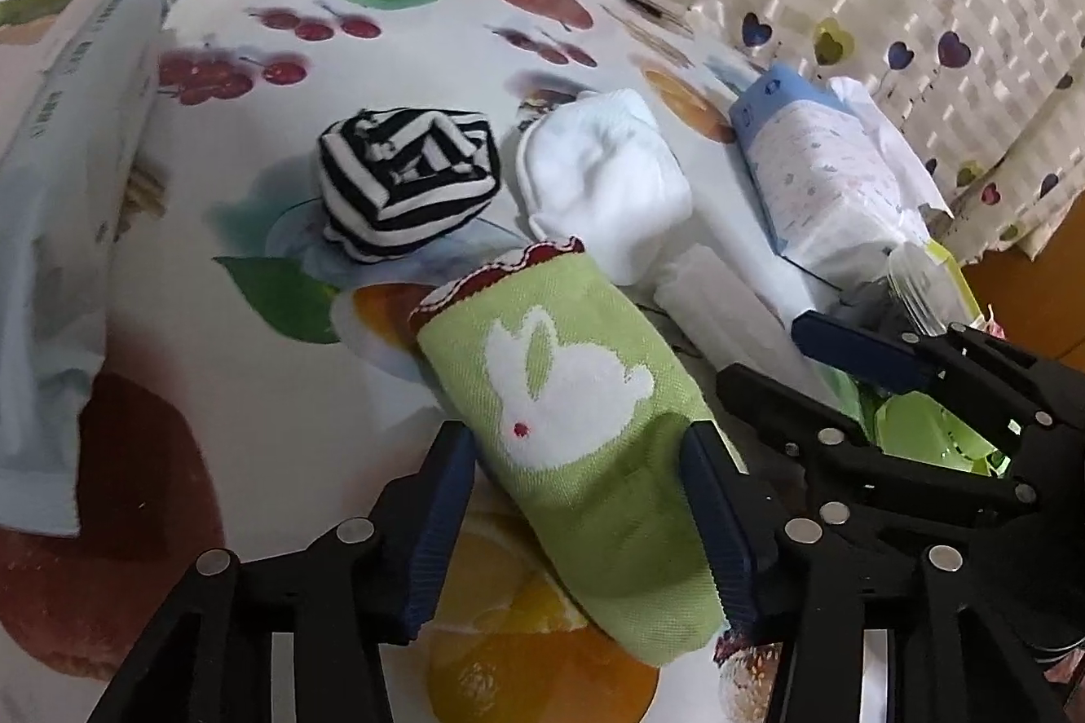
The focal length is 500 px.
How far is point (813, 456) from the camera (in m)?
0.12
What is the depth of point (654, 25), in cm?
40.4
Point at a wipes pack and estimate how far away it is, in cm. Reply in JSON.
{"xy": [841, 182], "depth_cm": 22.4}
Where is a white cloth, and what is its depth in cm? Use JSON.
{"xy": [601, 178], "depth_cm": 16.7}
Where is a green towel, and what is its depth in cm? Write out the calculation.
Pixel: (578, 403)
Edges: (516, 503), (696, 386)
Size in pixels = √((696 - 516)² + (503 - 386)²) = 215 px
Actual size ≈ 5.4 cm
Distance = focal length · actual size / size in pixels = 500 · 5.4 / 215 = 12.6 cm
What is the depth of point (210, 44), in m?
0.16
